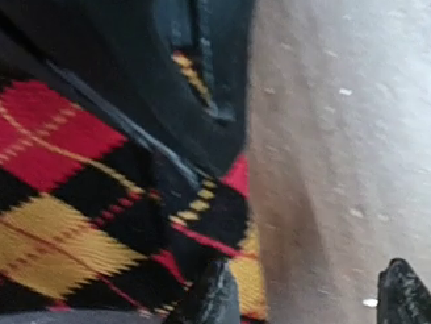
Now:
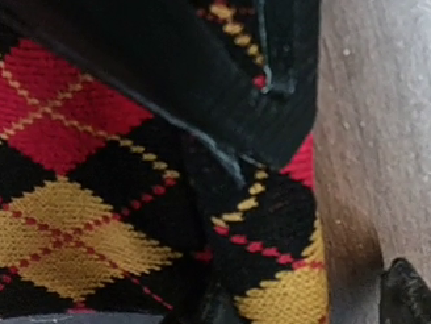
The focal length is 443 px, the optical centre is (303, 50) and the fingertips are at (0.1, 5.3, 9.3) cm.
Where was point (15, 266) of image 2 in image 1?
[5, 270]
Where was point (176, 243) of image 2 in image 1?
[141, 246]
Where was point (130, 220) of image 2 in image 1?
[103, 228]
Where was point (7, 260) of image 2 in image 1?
out of view
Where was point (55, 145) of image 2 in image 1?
[41, 167]
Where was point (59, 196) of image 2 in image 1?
[42, 210]
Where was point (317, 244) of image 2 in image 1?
[255, 241]
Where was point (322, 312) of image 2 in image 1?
[262, 297]
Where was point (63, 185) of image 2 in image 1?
[46, 200]
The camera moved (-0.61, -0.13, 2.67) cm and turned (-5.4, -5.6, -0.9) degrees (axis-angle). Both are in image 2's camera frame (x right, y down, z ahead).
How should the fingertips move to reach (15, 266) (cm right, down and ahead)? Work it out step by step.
Match in image 1: (5, 270)
Lens distortion: too large to triangulate
Depth ≈ 8.6 cm
Right of the camera ≈ -7.2 cm
Down from the camera ≈ 5.4 cm
Offset = (right, down, depth) − fingertips = (-7.2, 5.4, 8.6) − (0.1, 5.3, 9.3) = (-7.3, 0.1, -0.7) cm
Is that point where the fingertips would close? no
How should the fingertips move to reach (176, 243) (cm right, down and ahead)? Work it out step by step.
Match in image 1: (141, 246)
Lens distortion: too large to triangulate
Depth ≈ 9.4 cm
Right of the camera ≈ -2.9 cm
Down from the camera ≈ 4.5 cm
Offset = (right, down, depth) − fingertips = (-2.9, 4.5, 9.4) − (0.1, 5.3, 9.3) = (-3.0, -0.8, 0.1) cm
Is that point where the fingertips would close? maybe
